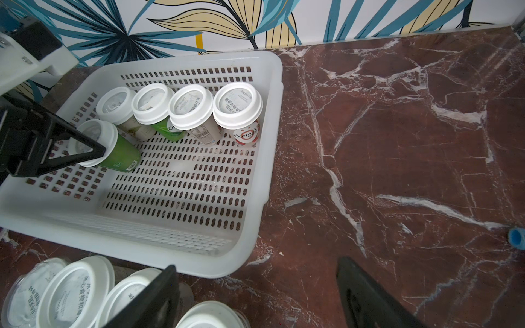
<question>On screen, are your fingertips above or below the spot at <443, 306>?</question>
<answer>Above</answer>
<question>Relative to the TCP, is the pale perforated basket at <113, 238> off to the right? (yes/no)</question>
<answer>No</answer>
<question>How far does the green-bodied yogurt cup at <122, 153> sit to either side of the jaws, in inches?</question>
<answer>left: 9</answer>
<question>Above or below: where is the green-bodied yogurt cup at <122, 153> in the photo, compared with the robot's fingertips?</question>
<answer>Above</answer>
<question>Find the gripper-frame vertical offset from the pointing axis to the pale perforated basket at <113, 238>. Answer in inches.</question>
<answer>down: 2</answer>
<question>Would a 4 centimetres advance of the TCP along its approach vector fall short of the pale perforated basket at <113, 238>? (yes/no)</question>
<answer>Yes</answer>
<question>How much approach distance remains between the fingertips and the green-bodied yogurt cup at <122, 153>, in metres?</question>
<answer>0.21</answer>
